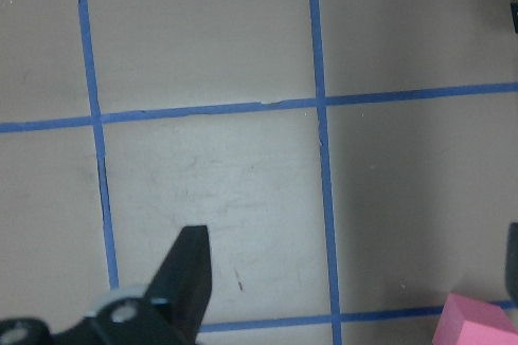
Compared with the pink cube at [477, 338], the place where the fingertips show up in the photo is higher.
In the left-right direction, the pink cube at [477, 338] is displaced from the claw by 13 centimetres right.
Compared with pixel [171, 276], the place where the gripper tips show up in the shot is higher.
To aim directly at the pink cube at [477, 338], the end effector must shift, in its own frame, down.
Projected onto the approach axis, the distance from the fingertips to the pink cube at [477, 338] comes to 28 centimetres.
